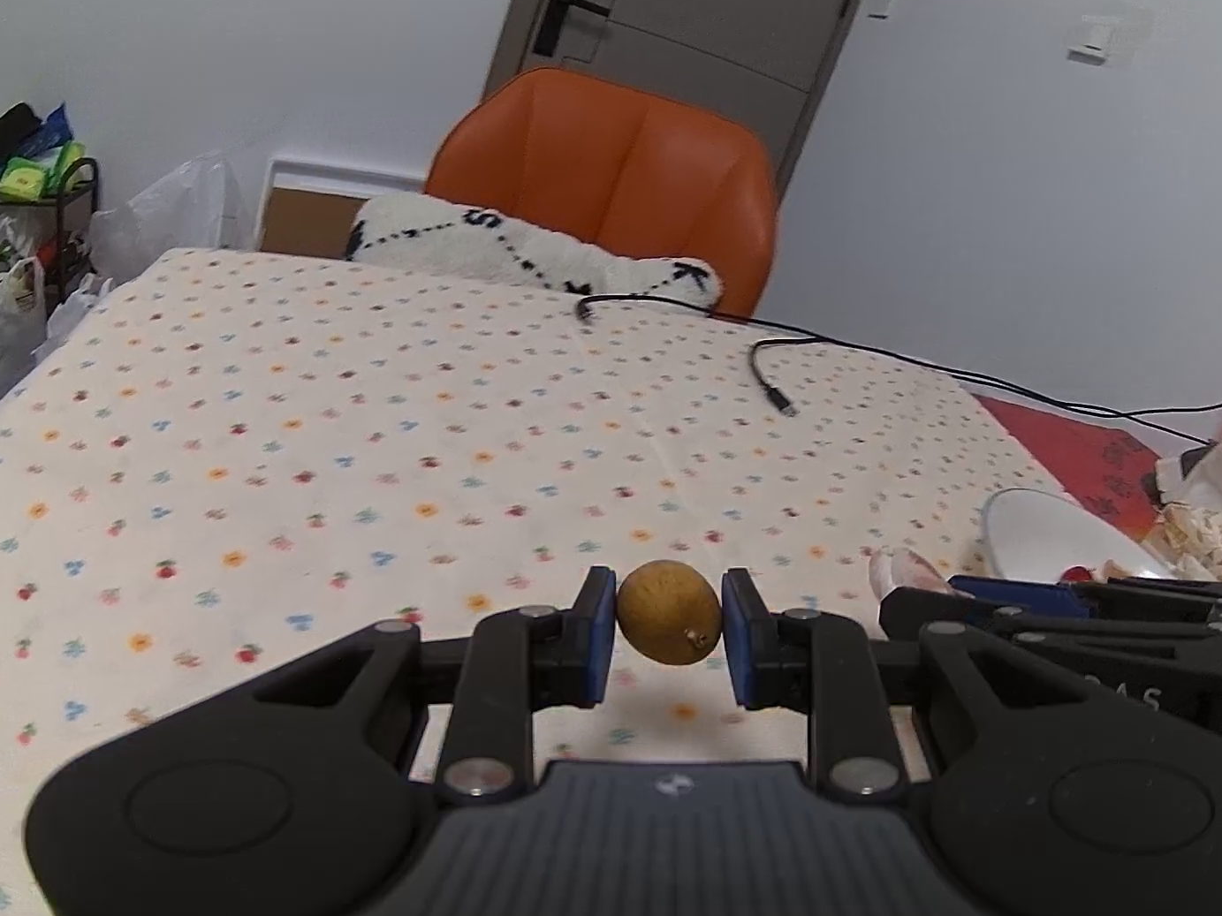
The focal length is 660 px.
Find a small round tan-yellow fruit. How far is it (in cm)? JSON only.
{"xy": [666, 609], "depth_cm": 13.7}
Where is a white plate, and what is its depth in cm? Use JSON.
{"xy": [1039, 533], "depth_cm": 35.2}
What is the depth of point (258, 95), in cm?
117.8
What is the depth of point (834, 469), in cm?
38.4
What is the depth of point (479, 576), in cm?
22.5
